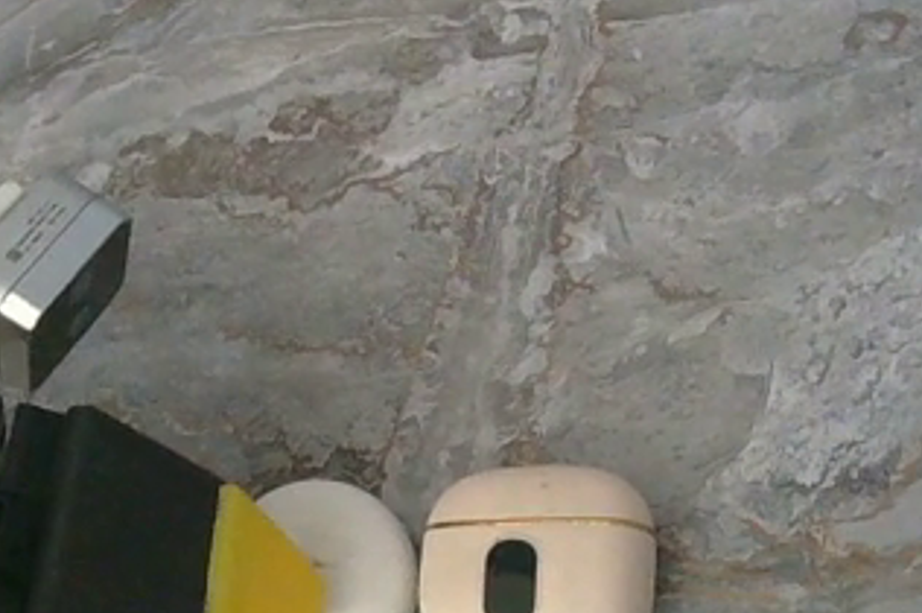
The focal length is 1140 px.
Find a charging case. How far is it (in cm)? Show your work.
Pixel: (532, 564)
Edges: (424, 570), (652, 570)
Size in the image = 652 - 424 = 228 px
Real size ≈ 5.0 cm
Depth = focal length * real size / size in the image = 1140 * 5.0 / 228 = 25.0 cm
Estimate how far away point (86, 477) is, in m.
0.213
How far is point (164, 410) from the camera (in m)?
0.352
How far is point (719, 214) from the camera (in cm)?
28.0
